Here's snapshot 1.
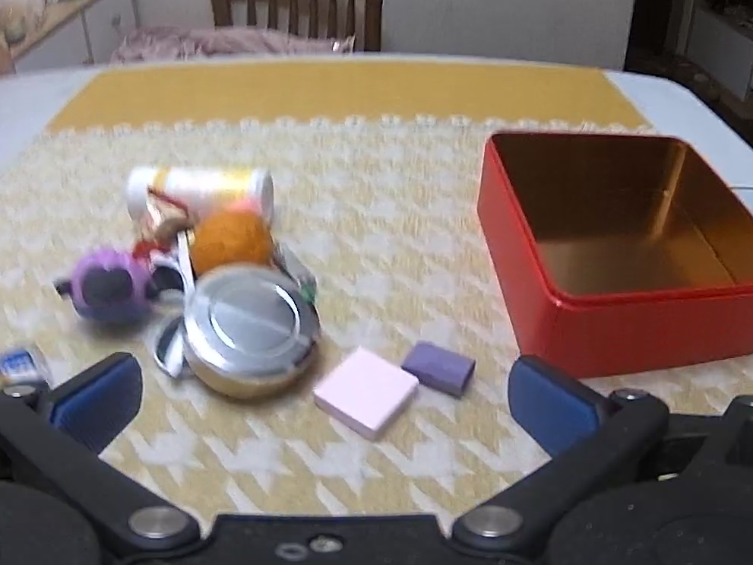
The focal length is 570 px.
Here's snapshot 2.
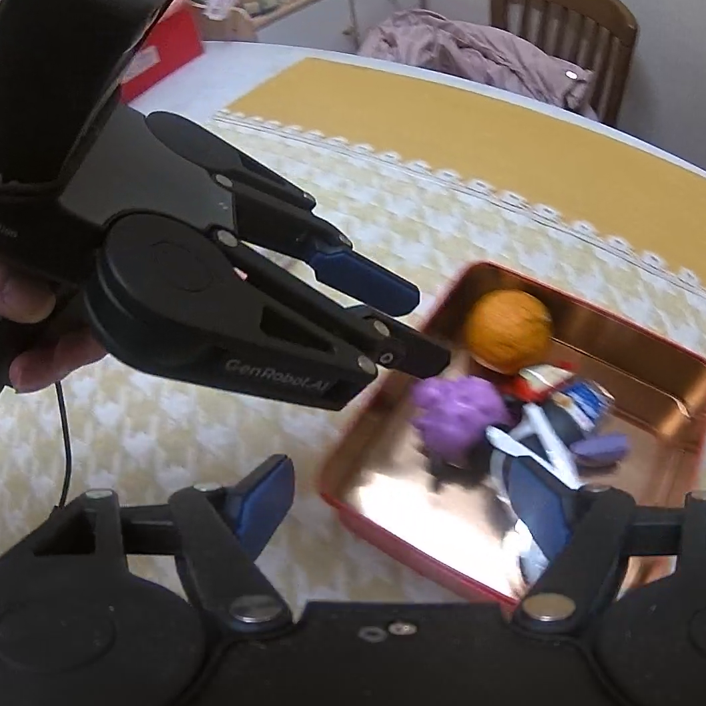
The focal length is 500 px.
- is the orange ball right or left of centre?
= right
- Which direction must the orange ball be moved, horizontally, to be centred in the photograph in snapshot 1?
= right
